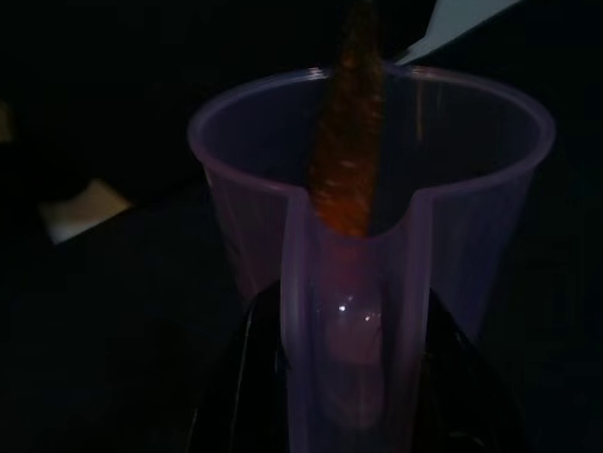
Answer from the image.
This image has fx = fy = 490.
Could you estimate how far the point at (282, 322) is from the camera? Round it.

3 inches.

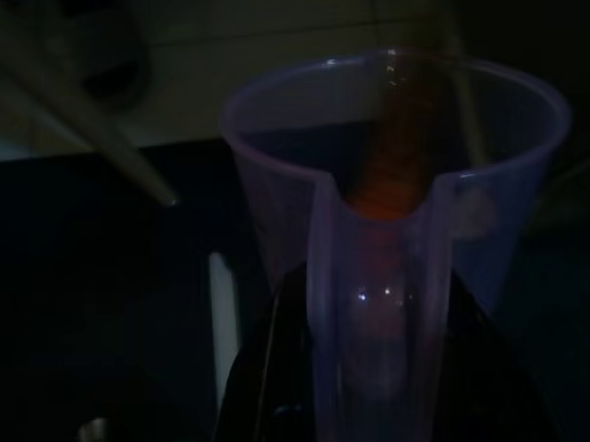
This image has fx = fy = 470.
Could you estimate how far the point at (384, 286) is from the camera?
[A] 5 inches
[B] 3 inches

B

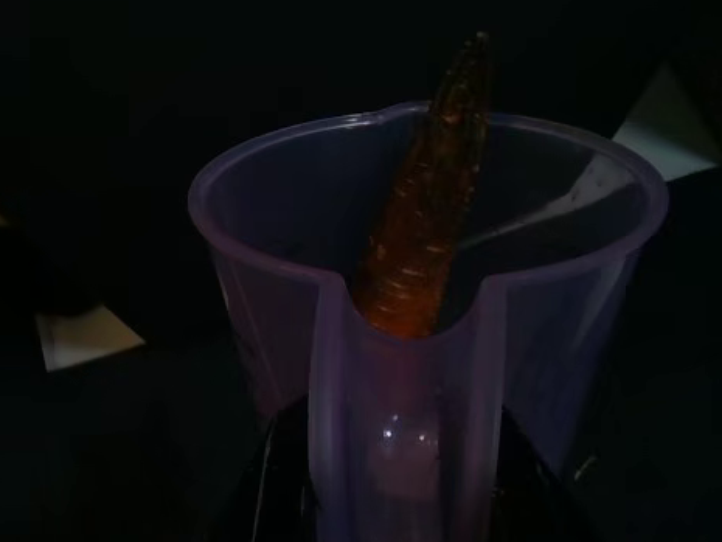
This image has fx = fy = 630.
Could you estimate how far the point at (339, 516) is from the camera?
[A] 7 inches
[B] 3 inches
[C] 5 inches

B

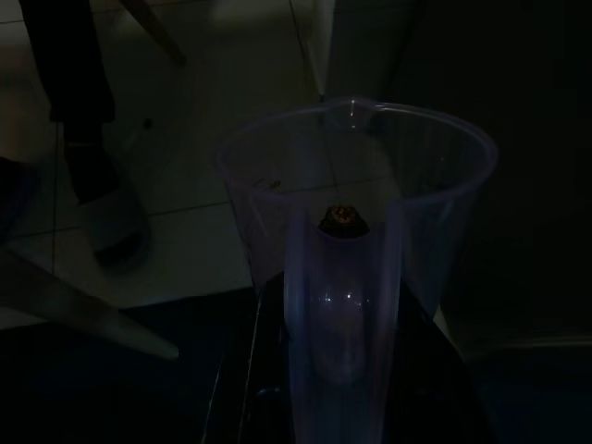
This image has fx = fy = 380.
Could you estimate how far the point at (143, 348) is from the camera?
[A] 31 inches
[B] 66 inches
[C] 22 inches
[D] 46 inches

C

